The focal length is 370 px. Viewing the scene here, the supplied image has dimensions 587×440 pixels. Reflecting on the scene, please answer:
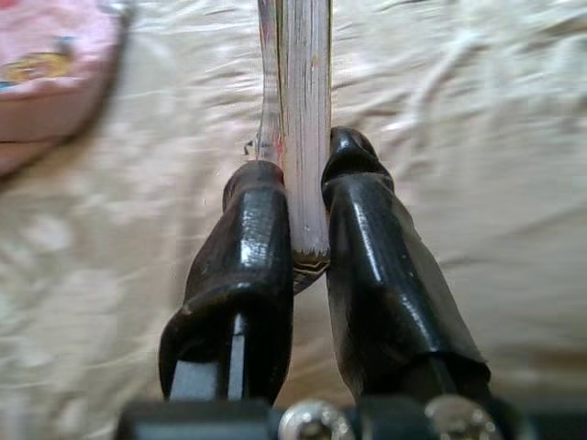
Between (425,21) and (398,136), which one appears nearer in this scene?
(398,136)

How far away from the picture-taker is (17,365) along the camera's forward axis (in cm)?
32.8

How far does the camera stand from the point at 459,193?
0.381 metres

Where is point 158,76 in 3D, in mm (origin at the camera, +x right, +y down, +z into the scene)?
(-183, -195, 504)

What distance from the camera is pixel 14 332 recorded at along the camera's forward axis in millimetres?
342

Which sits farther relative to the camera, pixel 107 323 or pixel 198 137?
pixel 198 137

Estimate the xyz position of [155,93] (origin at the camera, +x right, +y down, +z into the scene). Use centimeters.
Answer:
(-18.1, -16.5, 48.8)

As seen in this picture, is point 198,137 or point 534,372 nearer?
point 534,372

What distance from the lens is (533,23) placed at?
489mm

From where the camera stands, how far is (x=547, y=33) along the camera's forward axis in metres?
0.478

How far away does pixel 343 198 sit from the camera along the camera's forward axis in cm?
7.0

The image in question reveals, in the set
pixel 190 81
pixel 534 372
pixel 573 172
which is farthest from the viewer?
pixel 190 81

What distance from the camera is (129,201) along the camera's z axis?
1.346 feet

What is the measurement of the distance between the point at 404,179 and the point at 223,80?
10.81 inches

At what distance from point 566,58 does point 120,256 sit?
1.904 feet

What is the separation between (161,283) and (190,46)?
0.360 meters

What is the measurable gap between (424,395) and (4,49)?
0.693m

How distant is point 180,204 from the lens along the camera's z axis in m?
0.403

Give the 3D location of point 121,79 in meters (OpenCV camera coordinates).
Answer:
(-0.235, -0.192, 0.506)

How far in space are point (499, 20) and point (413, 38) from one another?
4.81 inches

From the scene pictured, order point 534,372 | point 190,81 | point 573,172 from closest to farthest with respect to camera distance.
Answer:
point 534,372 → point 573,172 → point 190,81

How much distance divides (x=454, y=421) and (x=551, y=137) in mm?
455

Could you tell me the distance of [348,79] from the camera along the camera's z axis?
1.549 ft
